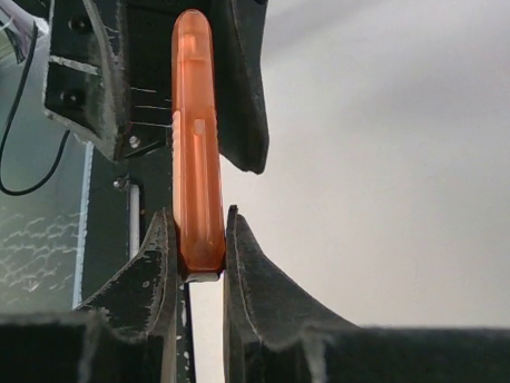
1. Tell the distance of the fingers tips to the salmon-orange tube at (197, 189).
The fingertips are 25 mm from the salmon-orange tube.
